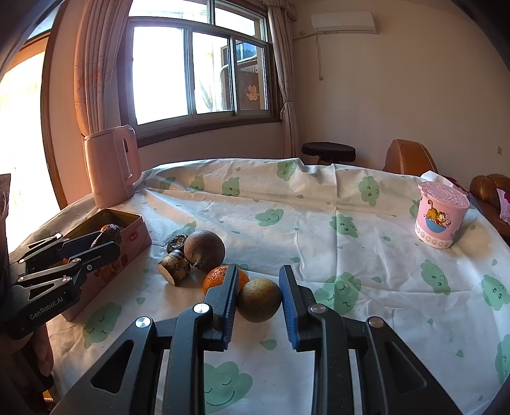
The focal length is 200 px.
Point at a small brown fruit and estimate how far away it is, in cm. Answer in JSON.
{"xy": [204, 248], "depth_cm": 20.7}
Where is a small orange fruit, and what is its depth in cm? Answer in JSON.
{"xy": [215, 278], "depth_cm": 17.3}
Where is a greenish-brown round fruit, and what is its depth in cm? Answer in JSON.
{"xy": [259, 298], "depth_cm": 9.8}
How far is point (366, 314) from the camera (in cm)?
15.4
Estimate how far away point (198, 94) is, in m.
1.373
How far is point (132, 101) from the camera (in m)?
0.911
